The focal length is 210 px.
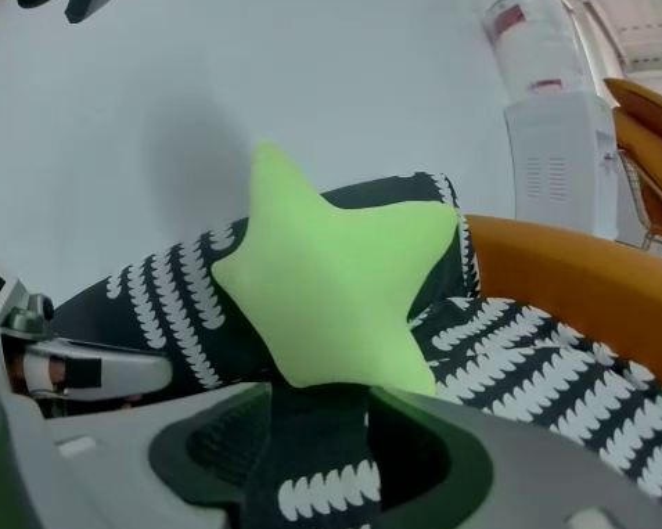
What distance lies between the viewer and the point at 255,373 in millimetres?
345

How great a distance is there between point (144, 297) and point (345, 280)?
394 mm

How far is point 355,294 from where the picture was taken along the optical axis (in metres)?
0.204

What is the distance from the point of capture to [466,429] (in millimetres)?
52

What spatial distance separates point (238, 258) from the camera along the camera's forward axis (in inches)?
9.63

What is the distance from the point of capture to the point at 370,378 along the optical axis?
0.208m

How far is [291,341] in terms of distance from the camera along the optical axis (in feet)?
0.758

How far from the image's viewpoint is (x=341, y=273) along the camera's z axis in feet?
0.662

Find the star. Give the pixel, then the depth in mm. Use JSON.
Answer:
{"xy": [338, 281], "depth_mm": 201}

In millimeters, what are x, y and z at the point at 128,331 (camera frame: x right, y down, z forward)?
(-416, 131, 309)

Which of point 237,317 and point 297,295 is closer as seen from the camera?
point 297,295

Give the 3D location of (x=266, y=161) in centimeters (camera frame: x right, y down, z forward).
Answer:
(-6.8, -11.2, 21.0)

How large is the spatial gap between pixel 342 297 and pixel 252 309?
0.115m

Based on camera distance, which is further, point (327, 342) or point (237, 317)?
point (237, 317)

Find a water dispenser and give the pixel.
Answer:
(551,137)

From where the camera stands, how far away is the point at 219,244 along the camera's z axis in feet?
1.101

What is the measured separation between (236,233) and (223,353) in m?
0.220

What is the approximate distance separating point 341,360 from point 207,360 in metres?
0.280

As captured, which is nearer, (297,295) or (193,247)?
(297,295)
